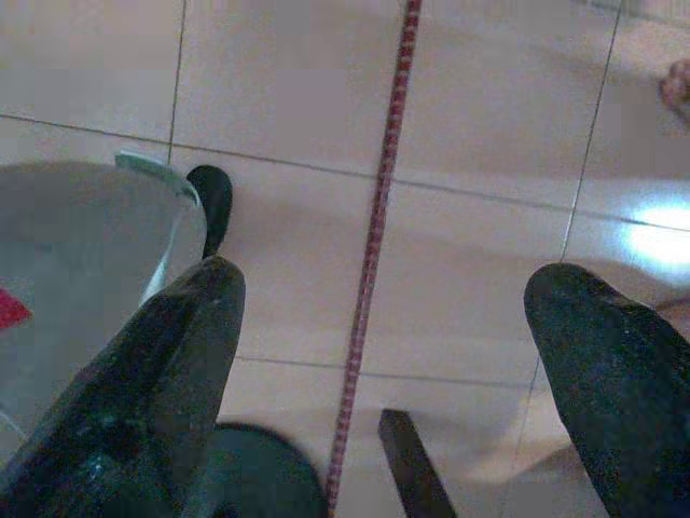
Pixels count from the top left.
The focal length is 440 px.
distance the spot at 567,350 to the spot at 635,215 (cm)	75
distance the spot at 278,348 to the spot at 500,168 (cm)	43
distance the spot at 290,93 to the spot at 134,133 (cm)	22
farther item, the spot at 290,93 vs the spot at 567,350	spot at 290,93
